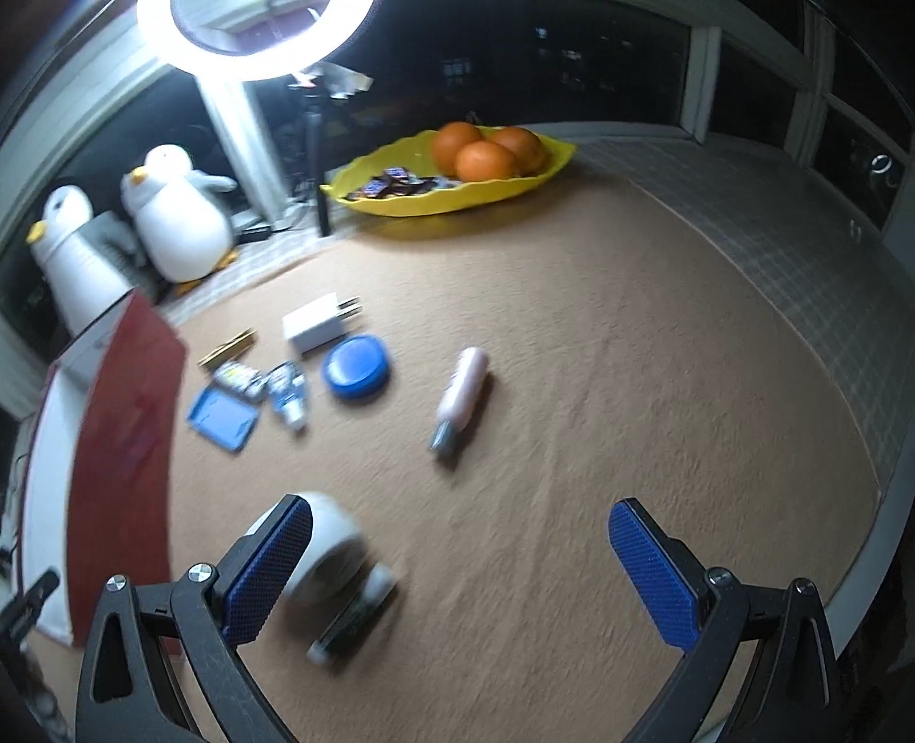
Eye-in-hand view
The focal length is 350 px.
Horizontally in the image, is the blue case at pixel (217, 416) on the left or the right of the bottle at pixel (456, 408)?
Left.

Given the blue lid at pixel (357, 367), is the blue case at pixel (217, 416) left or right of it in the image?
Left.

Given a 0.8 inches finger opening, is the blue lid too wide? Write 1 for yes and 0 for no.
1

how far and which way, in camera directions (left/right, up/down, forward/back), is the white plug at pixel (315, 323) from the bottle at pixel (456, 408)? (Unit: inches)
4.4 inches left, 2.6 inches up and 1.8 inches forward.

